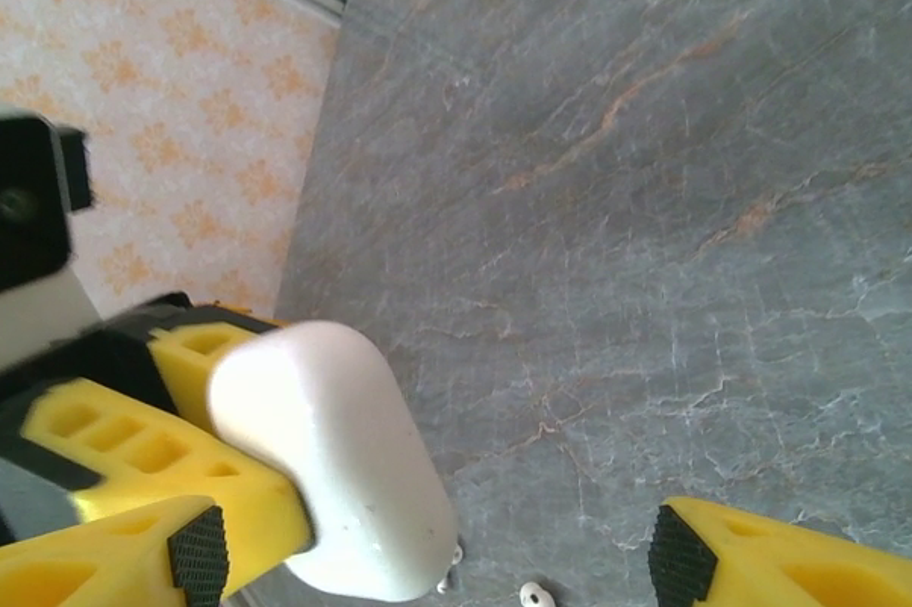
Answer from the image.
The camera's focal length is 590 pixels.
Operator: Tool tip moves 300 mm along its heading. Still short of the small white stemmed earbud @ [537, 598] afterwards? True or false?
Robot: False
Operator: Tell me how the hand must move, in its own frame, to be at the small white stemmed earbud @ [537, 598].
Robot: 5.1 cm right, 19.6 cm down, 13.6 cm forward
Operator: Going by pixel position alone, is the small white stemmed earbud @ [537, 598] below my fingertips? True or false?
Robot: True
